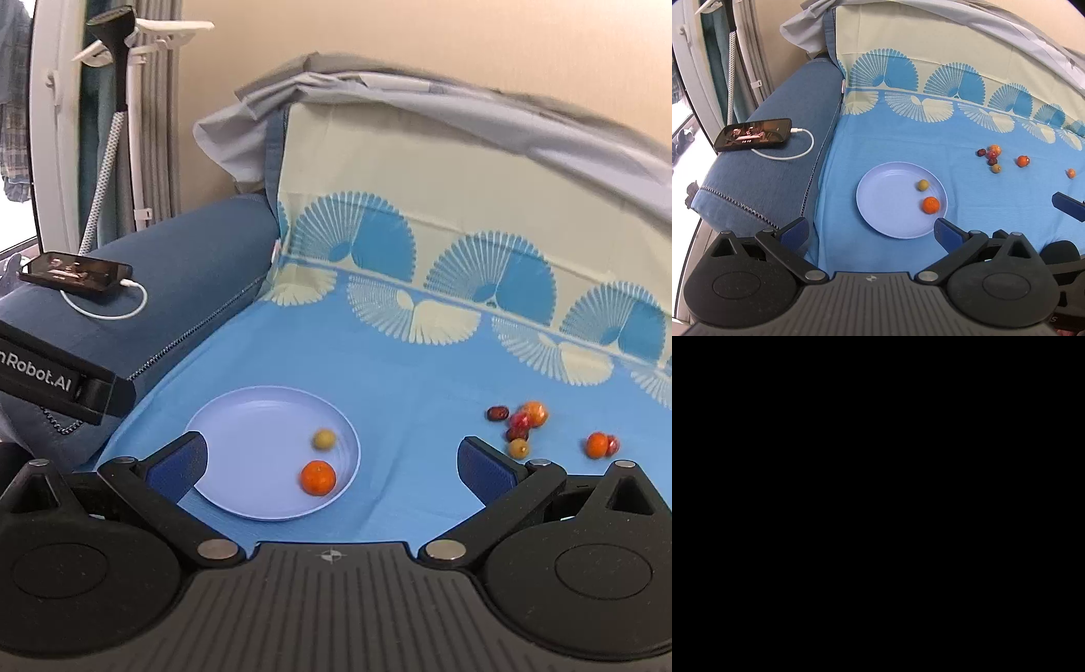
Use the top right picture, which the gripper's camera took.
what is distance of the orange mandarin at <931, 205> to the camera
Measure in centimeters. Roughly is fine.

roughly 39 cm

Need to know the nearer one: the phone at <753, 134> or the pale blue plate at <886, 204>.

the phone

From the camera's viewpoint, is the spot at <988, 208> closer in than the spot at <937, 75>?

yep

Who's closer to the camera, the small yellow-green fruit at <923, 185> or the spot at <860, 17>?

the small yellow-green fruit at <923, 185>

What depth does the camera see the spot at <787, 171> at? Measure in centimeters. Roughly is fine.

roughly 32 cm

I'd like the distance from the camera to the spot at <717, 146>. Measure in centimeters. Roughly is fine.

roughly 28 cm

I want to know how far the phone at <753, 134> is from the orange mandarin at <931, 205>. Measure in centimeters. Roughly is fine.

roughly 38 cm

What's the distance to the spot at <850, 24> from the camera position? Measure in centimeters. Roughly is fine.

roughly 55 cm

